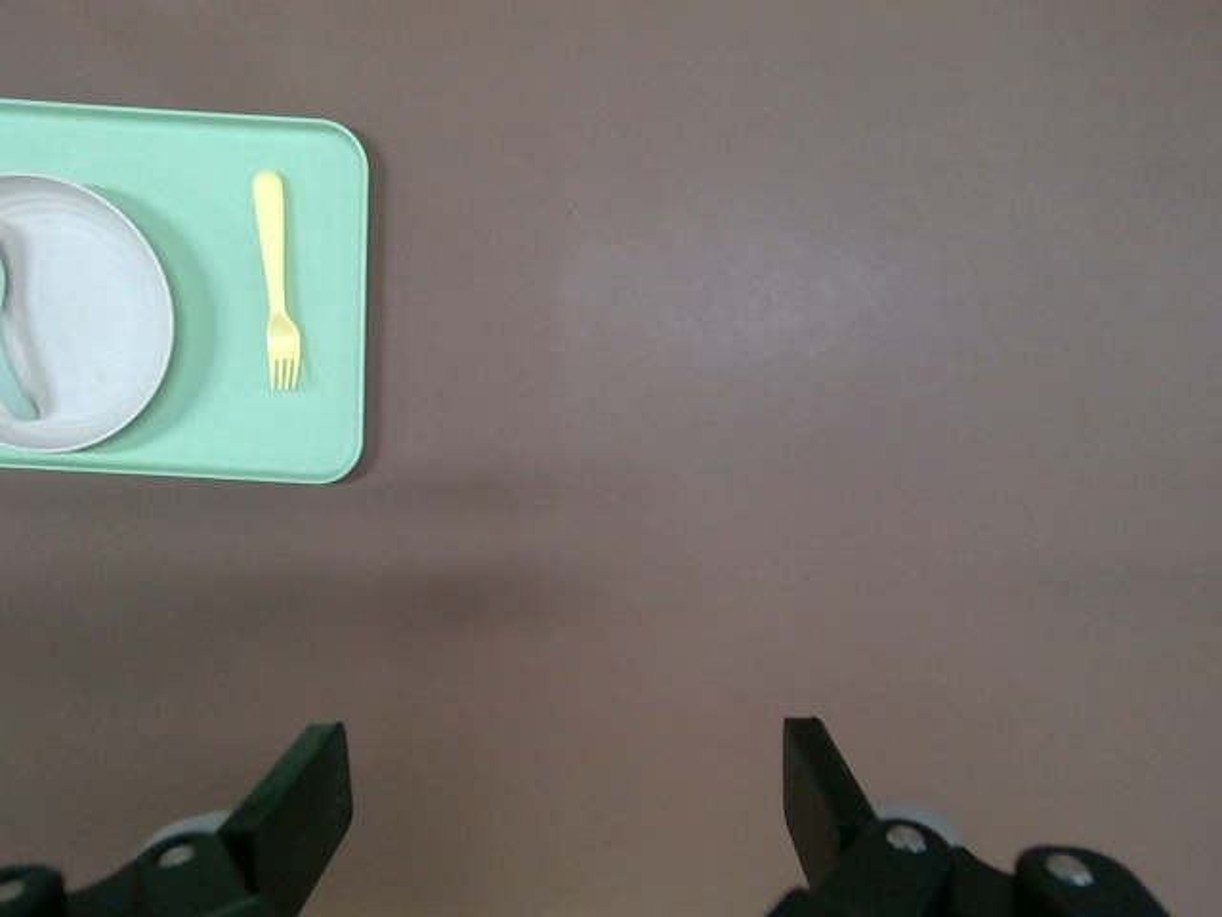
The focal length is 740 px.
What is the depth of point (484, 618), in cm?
57.8
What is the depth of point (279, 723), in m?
0.586
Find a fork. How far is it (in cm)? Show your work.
Pixel: (279, 279)
Edges: (268, 170), (287, 389)
Apparent size = √((287 − 268)² + (389 − 170)²) = 220 px
Actual size ≈ 15.9 cm
Depth = focal length × actual size / apparent size = 740 × 15.9 / 220 = 53.5 cm
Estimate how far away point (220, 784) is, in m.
0.591
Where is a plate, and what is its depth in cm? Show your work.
Pixel: (79, 316)
Edges: (87, 190), (87, 447)
Apparent size = 447 − 190 = 257 px
Actual size ≈ 18.6 cm
Depth = focal length × actual size / apparent size = 740 × 18.6 / 257 = 53.6 cm
